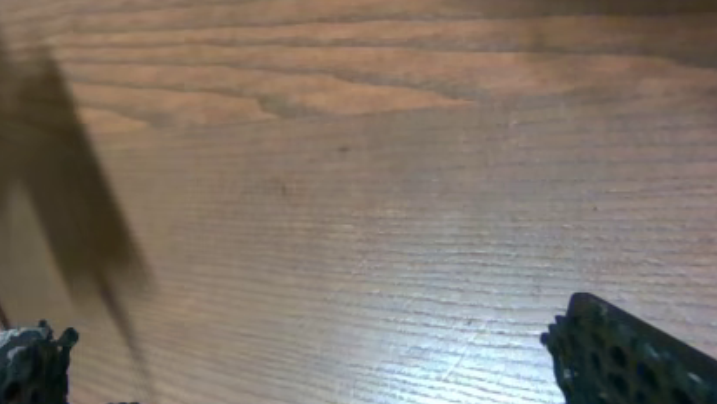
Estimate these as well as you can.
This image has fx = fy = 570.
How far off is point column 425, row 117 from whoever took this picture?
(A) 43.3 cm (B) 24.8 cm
(B)

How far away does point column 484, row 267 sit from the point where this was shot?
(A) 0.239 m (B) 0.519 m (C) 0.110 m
(A)

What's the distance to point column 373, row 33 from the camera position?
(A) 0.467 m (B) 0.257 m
(B)

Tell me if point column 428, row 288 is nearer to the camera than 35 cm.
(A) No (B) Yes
(B)

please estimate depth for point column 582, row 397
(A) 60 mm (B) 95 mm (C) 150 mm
(B)

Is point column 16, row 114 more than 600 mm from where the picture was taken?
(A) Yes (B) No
(B)

